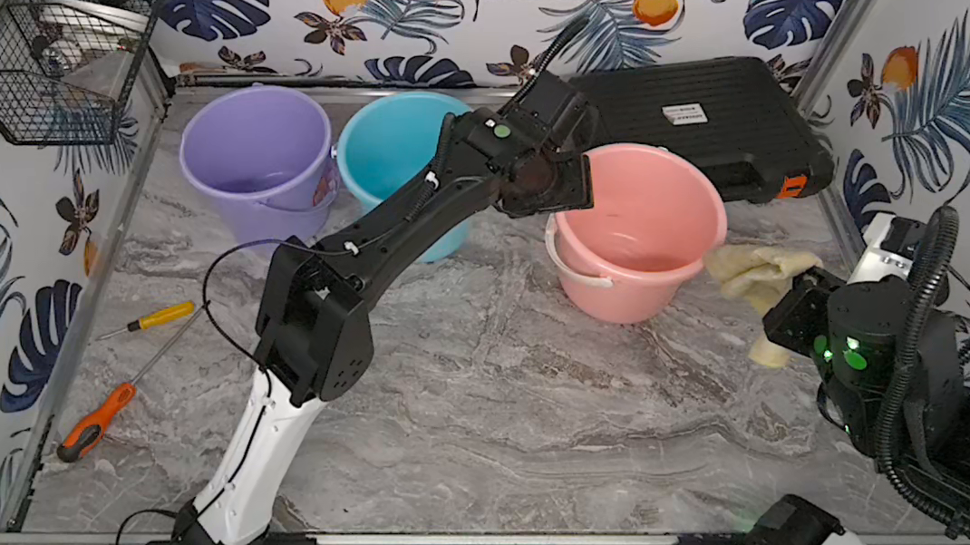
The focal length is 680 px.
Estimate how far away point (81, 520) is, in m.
0.804
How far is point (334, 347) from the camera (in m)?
0.538
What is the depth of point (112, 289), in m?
0.996
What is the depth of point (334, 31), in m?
1.178
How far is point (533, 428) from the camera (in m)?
0.868
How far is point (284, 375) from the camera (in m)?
0.594
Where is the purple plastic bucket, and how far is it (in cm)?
(265, 155), 94.0 cm
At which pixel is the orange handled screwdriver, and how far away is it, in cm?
(85, 437), 83.6 cm
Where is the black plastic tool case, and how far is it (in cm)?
(775, 114), 111.5 cm
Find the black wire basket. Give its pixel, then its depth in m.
(50, 46), 0.853 m
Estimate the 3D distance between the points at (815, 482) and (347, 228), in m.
0.681
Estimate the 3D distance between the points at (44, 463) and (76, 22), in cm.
55.0
